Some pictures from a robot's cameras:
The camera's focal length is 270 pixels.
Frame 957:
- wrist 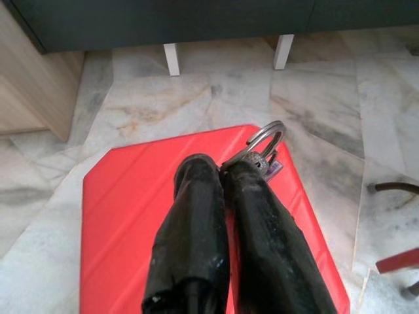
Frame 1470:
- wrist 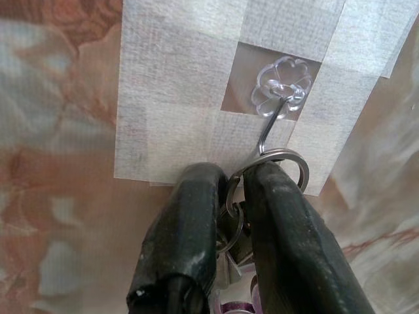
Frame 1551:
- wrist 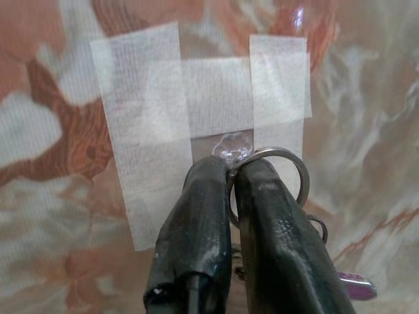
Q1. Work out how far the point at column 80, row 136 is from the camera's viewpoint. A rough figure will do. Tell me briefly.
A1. Close to 10 centimetres.

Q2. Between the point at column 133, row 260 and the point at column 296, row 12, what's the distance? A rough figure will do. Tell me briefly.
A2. Around 14 centimetres.

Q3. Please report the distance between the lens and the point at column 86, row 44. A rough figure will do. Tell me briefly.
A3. Somewhere near 9 centimetres.

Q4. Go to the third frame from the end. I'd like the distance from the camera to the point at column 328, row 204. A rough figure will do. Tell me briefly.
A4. Somewhere near 76 centimetres.

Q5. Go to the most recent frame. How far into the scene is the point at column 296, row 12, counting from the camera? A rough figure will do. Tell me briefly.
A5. About 12 centimetres.

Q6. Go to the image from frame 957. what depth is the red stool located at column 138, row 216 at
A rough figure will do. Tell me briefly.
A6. It's about 30 centimetres away.

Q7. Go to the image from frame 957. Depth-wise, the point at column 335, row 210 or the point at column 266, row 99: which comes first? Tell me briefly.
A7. Pretty sure it's the point at column 335, row 210.

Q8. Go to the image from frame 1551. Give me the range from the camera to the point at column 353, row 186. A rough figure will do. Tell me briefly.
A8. About 18 centimetres from the camera.

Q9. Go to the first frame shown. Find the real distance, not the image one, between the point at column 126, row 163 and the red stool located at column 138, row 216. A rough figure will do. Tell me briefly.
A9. 7 centimetres or so.

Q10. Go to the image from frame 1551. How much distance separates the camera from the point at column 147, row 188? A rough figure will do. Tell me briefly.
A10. Depth: 12 centimetres.

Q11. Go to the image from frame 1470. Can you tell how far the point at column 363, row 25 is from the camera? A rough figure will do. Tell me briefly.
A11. It's 9 centimetres away.

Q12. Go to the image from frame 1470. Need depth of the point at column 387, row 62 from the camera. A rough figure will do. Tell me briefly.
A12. 10 centimetres or so.

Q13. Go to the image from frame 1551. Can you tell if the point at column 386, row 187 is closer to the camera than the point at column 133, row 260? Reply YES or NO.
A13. NO

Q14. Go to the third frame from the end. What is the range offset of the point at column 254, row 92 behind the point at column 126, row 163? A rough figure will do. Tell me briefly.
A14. Something like 63 centimetres.

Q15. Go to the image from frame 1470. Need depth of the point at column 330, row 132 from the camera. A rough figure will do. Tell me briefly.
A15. Around 12 centimetres.

